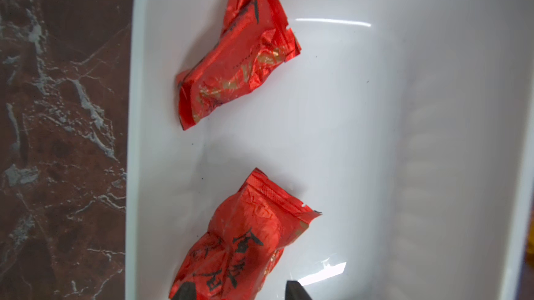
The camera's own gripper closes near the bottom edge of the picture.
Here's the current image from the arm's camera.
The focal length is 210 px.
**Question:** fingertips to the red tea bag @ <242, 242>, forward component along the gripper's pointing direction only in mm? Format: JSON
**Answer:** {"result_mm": 22}

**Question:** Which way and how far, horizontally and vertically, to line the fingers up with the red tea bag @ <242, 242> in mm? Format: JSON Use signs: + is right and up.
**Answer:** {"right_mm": 1, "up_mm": 6}

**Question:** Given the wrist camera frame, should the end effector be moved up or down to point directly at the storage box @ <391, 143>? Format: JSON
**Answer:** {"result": "up"}

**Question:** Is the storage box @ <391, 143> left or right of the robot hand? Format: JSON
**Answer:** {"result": "right"}

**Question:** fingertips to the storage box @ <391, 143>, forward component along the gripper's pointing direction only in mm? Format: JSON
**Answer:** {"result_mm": 70}

